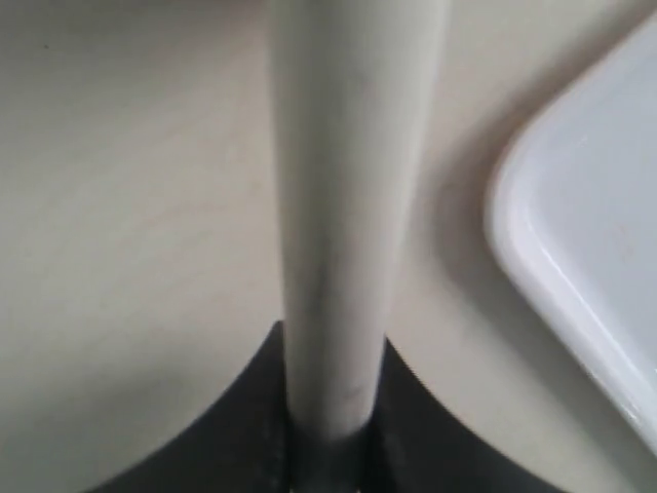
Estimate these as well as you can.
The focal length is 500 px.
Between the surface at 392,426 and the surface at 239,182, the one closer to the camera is the surface at 392,426.
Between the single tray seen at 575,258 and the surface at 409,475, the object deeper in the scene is the single tray seen at 575,258.
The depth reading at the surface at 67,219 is 13.9 cm.
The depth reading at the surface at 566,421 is 17.9 cm.
